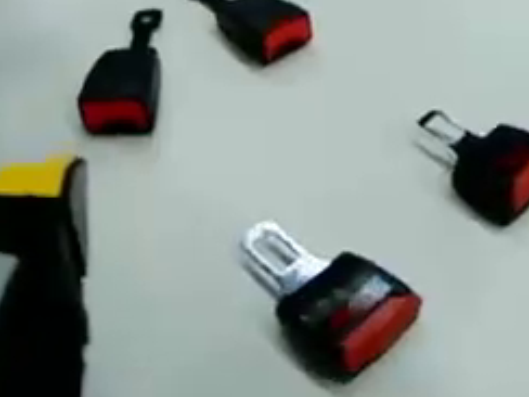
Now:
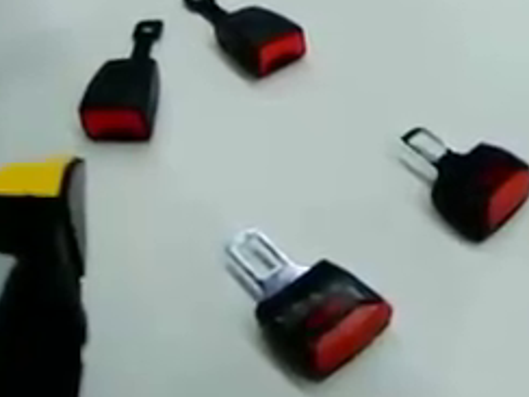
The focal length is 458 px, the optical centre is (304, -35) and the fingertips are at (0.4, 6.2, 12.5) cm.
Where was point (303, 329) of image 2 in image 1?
[329, 327]
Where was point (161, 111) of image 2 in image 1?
[163, 102]
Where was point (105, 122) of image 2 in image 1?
[105, 114]
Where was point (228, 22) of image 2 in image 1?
[230, 9]
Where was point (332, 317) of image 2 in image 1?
[359, 313]
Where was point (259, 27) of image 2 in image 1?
[262, 13]
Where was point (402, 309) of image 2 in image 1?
[429, 300]
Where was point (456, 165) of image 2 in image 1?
[476, 148]
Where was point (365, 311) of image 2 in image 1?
[393, 305]
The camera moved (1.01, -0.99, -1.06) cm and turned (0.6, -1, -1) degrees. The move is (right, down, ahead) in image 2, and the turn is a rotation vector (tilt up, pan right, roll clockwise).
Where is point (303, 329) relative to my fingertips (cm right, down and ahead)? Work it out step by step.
Same point in image 1: (329, 327)
Lens distortion: too large to triangulate
Estimated depth ≈ 14.7 cm
Right of the camera ≈ 0.0 cm
Down from the camera ≈ 15.2 cm
From the fingertips = (right, down, depth) - fingertips = (0.0, 15.2, 14.7) - (0.4, 6.2, 12.5) = (-0.4, 9.0, 2.2) cm
Is that point where the fingertips would close? no
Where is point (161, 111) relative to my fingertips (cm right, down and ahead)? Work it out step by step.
Same point in image 1: (163, 102)
Lens distortion: too large to triangulate
Estimated depth ≈ 31.3 cm
Right of the camera ≈ -10.5 cm
Down from the camera ≈ 10.8 cm
From the fingertips = (right, down, depth) - fingertips = (-10.5, 10.8, 31.3) - (0.4, 6.2, 12.5) = (-10.9, 4.6, 18.8) cm
Is that point where the fingertips would close? no
